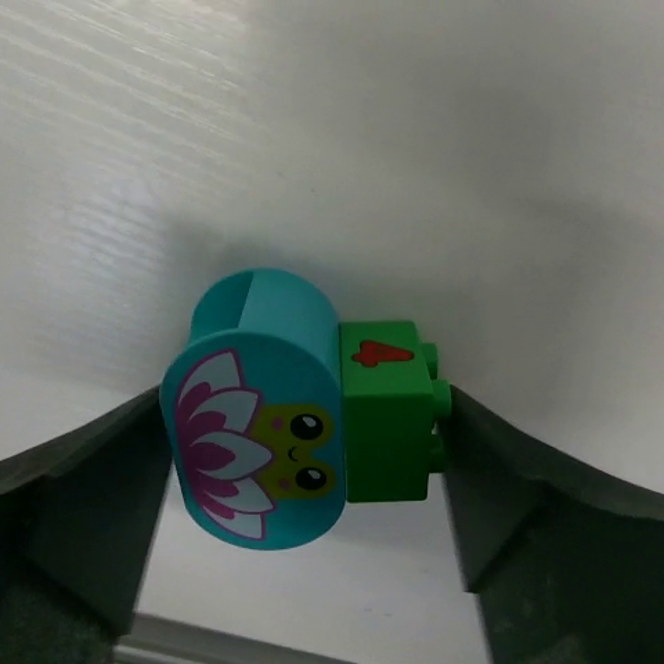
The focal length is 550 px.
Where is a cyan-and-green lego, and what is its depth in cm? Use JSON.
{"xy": [303, 414], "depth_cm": 10.8}
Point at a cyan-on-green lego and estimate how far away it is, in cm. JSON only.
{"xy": [394, 397], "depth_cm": 10.8}
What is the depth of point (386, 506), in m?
0.171
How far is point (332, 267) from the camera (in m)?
0.131
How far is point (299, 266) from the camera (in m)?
0.131
